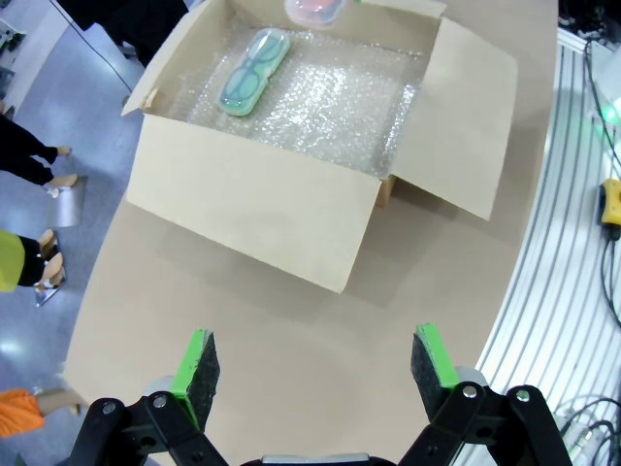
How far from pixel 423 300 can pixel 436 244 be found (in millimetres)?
72

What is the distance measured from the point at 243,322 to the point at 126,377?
0.749ft

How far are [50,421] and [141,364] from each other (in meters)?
1.902

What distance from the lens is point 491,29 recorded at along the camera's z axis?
0.460 meters

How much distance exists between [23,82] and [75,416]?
2.778 m

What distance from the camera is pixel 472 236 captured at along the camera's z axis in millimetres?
412

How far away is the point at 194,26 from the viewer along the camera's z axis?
462 millimetres

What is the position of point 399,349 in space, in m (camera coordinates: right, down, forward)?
(0.108, 0.136, 0.406)

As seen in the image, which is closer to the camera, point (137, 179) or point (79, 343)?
point (137, 179)

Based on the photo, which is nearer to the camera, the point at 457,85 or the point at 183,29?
the point at 457,85

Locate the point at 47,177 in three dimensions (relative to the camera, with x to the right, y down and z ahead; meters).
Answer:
(-1.550, -0.359, 1.641)

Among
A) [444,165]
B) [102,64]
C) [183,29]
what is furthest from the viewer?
[102,64]

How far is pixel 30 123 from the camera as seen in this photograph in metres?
2.071

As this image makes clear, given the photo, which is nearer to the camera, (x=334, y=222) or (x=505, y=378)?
(x=334, y=222)

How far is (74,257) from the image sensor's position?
1.648 meters

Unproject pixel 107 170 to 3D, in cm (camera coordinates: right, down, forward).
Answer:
(-113.5, -37.9, 171.9)

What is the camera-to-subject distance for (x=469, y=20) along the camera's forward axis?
1.544ft

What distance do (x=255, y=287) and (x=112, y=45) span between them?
2521 millimetres

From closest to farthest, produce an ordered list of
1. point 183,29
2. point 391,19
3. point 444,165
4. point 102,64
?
point 444,165, point 391,19, point 183,29, point 102,64

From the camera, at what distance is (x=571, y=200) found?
519 mm

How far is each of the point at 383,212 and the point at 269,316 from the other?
19.9 cm

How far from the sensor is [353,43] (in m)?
0.493

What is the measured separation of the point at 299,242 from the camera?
0.379 meters
